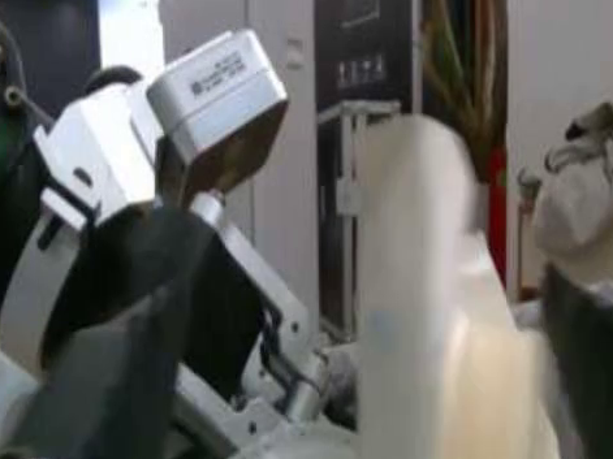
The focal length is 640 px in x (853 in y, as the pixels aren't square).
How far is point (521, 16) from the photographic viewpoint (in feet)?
7.364

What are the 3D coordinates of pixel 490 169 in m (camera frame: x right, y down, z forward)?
(0.734, -0.172, 2.538)

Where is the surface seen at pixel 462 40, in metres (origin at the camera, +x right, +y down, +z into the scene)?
(0.710, -0.627, 2.927)

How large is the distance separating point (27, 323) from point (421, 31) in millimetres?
2888

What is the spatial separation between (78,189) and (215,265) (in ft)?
0.140

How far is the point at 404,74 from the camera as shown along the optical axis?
9.778 feet

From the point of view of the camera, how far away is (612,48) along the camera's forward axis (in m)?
2.016

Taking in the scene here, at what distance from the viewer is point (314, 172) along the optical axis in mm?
2262

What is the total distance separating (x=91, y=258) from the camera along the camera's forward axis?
0.187 metres

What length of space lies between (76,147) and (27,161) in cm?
1.4

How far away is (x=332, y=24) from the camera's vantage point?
10.893ft

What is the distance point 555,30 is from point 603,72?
0.691ft

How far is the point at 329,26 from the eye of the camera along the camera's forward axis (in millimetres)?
3332

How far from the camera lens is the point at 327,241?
2.537 meters

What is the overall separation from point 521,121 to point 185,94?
2191mm

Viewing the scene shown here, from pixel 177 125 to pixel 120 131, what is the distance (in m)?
0.021

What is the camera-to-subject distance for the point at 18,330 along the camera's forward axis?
0.191 metres

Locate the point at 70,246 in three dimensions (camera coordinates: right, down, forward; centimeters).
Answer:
(-6.7, 0.4, 18.4)
